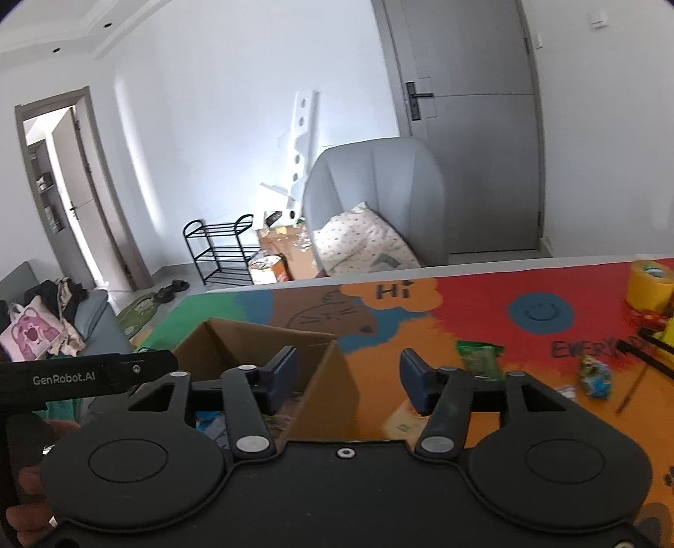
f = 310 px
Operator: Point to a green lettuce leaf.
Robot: I don't see the green lettuce leaf anywhere in the frame.
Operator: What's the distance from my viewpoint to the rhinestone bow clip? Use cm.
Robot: I can't find the rhinestone bow clip in this picture.
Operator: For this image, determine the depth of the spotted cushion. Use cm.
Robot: Measured from the camera, the spotted cushion is 96.9 centimeters away.
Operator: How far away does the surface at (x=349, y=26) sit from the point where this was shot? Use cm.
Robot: The surface at (x=349, y=26) is at a depth of 139.2 centimeters.
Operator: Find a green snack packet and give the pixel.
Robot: (x=480, y=358)
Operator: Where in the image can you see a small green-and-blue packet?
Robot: (x=592, y=375)
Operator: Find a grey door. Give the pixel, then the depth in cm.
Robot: (x=472, y=127), 155.7 centimeters
